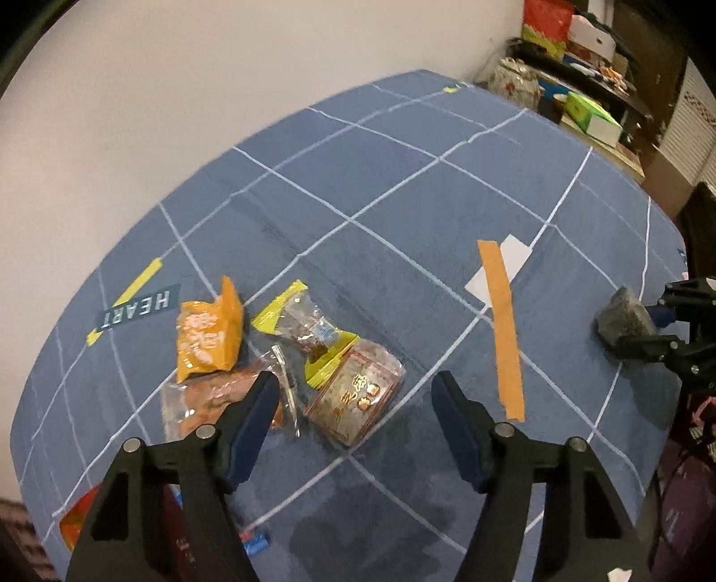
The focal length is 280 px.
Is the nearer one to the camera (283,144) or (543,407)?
(543,407)

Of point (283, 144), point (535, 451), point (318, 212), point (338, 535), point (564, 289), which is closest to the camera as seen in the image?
point (535, 451)

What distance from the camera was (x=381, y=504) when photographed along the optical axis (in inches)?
5.07

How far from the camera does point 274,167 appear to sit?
27.2 centimetres

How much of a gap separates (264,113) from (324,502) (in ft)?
1.433

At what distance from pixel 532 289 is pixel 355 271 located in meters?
0.136

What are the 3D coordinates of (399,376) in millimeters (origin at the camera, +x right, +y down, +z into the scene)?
(23, 38, 143)

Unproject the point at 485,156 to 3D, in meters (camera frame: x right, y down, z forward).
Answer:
(0.144, -0.166, 0.252)

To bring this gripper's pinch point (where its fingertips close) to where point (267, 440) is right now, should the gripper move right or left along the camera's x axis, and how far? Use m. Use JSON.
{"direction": "left", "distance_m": 0.056}

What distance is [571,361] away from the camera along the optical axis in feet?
0.494

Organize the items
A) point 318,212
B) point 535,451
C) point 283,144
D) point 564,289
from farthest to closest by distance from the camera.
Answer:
point 283,144 > point 318,212 > point 564,289 > point 535,451

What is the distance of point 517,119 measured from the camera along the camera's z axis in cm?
29.7

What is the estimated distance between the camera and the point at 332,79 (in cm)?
32.6

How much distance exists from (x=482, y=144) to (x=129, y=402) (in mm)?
453

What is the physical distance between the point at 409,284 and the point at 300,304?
7.6 centimetres

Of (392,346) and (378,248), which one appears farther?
(378,248)

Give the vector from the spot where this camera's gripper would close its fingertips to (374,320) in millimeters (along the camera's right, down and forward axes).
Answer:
(12, -24, 50)

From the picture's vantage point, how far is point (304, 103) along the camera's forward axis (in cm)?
33.2

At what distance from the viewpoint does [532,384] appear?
14.9 cm

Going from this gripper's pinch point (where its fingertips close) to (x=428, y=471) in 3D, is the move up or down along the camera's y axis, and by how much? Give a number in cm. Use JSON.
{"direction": "down", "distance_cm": 6.2}

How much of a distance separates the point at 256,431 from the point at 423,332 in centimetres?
12.1

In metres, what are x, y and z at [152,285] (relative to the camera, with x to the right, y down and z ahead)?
(-0.203, -0.019, 0.219)

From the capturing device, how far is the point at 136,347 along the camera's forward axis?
19.1 centimetres

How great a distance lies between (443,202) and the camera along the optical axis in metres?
0.223

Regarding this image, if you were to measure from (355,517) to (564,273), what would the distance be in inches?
9.27

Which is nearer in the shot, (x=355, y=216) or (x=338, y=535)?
(x=338, y=535)

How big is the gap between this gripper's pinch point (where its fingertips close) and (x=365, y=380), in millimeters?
13
